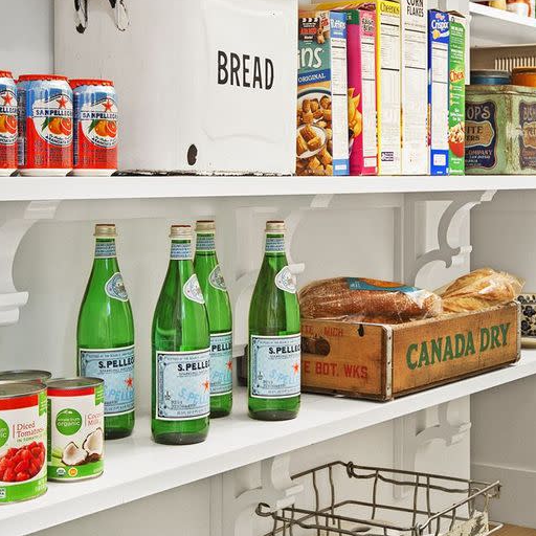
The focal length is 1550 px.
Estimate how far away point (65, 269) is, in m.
2.011
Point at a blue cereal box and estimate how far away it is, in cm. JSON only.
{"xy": [322, 95], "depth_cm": 213.1}
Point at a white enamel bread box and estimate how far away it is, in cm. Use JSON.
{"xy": [185, 60], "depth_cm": 186.0}
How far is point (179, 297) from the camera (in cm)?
196.9
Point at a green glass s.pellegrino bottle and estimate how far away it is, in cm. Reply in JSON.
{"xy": [181, 349], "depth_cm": 196.7}
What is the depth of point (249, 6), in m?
1.956
